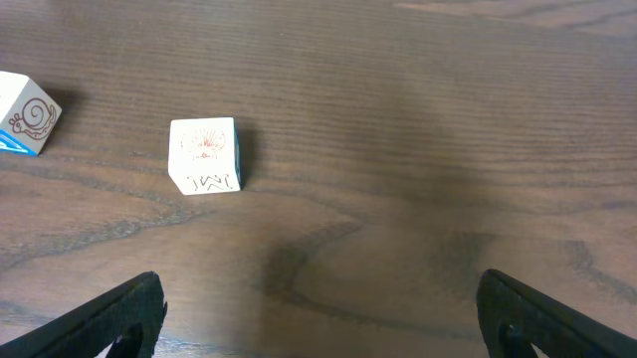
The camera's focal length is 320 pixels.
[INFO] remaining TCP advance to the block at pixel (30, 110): 8.6 cm.
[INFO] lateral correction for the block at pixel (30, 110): Left.
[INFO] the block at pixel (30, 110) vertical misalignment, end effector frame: 3.5 cm up.
